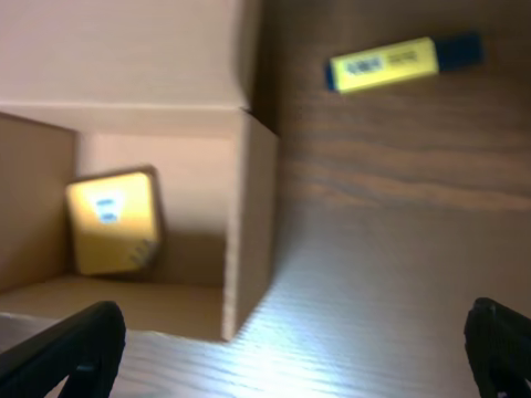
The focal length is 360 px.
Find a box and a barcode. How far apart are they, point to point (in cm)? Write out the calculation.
Box: at (100, 84), depth ≈ 21.5 cm
Barcode: at (367, 65), depth ≈ 27.3 cm
Offset across the image ≈ 17.7 cm
Depth offset = 27.3 - 21.5 = 5.8 cm
Straight-line distance = sqrt(offset across the image^2 + depth offset^2) = sqrt(17.7^2 + 5.8^2) = 18.6 cm
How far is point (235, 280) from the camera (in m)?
0.204
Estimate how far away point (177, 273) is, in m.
0.312
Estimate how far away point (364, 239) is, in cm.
29.0
